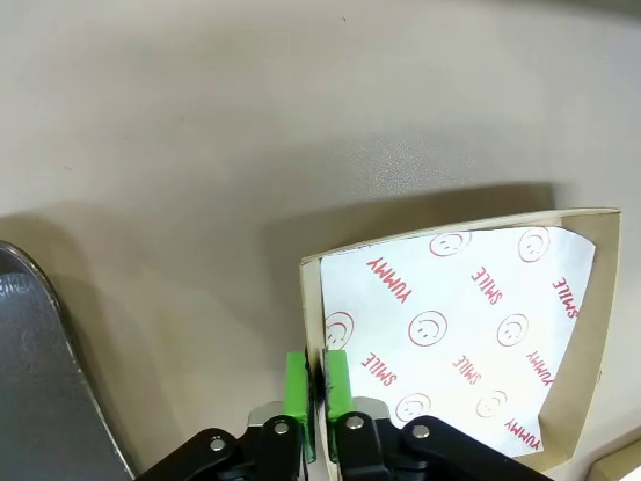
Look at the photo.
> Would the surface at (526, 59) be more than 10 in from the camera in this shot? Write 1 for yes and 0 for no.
0
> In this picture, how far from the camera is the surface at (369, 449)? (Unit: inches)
Somewhere near 3.5 in.
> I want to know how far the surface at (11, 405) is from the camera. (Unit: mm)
It's 165 mm away.
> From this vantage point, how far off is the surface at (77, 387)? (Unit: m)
Approximately 0.165 m.
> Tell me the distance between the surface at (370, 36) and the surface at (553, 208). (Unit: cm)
approx 11.0 cm
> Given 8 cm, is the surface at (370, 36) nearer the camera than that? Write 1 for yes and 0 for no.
0
